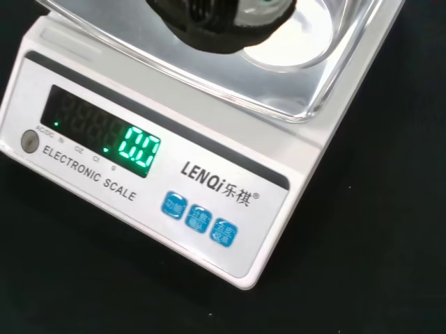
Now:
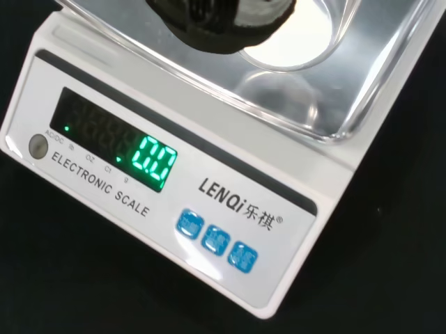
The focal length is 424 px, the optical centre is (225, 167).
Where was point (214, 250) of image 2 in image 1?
[197, 228]
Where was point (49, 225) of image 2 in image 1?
[42, 216]
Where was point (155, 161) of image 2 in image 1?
[140, 150]
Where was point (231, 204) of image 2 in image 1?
[211, 184]
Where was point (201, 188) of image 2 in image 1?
[183, 172]
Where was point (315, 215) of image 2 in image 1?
[287, 189]
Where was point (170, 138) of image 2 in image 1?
[154, 127]
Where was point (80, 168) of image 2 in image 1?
[70, 159]
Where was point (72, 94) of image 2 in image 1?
[61, 91]
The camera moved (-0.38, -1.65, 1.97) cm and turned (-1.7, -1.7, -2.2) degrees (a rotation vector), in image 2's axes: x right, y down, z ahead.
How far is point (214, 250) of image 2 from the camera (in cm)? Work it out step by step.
Same point in image 1: (197, 228)
Lens distortion: small
With the camera's turn undone = (197, 228) rotated by (1.7, 1.7, 2.2) degrees = (208, 214)
Shift in y = 214 - 250 = -36 px
Pixels from centre = 214 - 167 = 47 px
Depth = (focal length · move down - pixels from centre · move ahead) / shift = (424 · (-1.65) - 47 · 1.97) / (-36) = (-699.6 - 92.59) / (-36) = -792.19 / (-36) = 22.0 cm
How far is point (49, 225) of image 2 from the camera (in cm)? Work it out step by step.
Same point in image 1: (42, 216)
Lens distortion: small
With the camera's turn undone = (42, 216) rotated by (1.7, 1.7, 2.2) degrees = (56, 196)
Shift in y = 196 - 225 = -29 px
Pixels from centre = 196 - 167 = 29 px
Depth = (focal length · move down - pixels from centre · move ahead) / shift = (424 · (-1.65) - 29 · 1.97) / (-29) = (-699.6 - 57.13) / (-29) = -756.73 / (-29) = 26.1 cm
